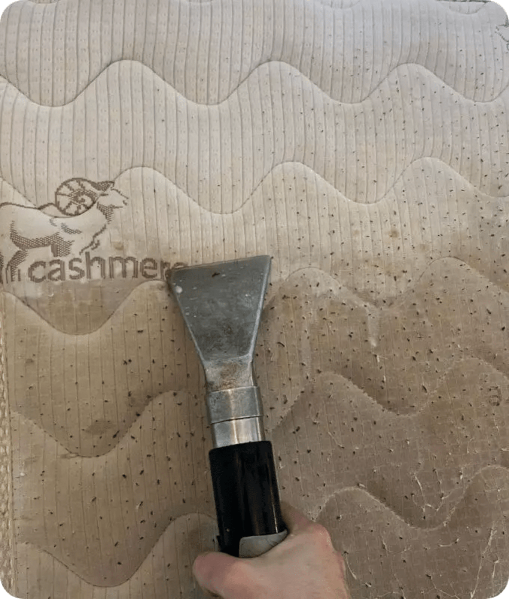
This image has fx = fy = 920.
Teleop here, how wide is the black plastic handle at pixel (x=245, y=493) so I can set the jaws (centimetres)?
~5.2 cm.

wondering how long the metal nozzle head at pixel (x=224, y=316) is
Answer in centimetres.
~11.1 cm.

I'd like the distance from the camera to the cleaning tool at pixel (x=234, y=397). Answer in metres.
~0.786 m.

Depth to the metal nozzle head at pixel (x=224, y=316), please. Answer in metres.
~0.815 m.

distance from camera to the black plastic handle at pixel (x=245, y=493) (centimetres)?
~75.0 cm.

